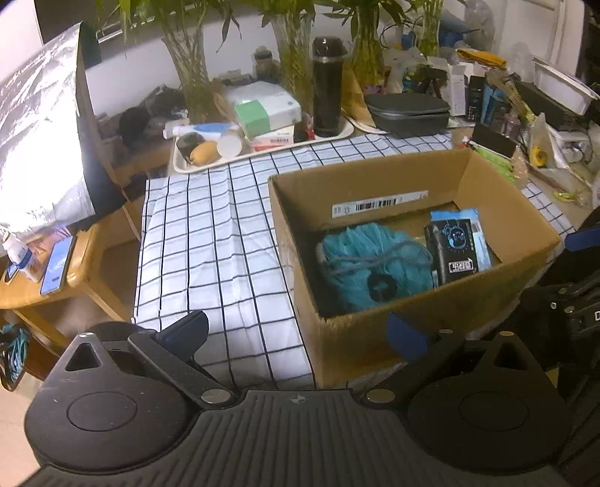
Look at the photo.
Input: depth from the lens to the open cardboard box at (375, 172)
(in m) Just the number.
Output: 0.28
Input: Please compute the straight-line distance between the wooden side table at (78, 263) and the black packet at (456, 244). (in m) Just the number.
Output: 0.65
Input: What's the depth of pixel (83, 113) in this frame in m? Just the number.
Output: 0.49
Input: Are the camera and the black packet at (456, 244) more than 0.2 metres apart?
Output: Yes.
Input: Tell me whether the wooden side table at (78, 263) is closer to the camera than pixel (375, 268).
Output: No.
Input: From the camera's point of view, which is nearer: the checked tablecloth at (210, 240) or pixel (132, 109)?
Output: checked tablecloth at (210, 240)
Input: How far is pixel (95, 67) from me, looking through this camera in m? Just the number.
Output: 0.76
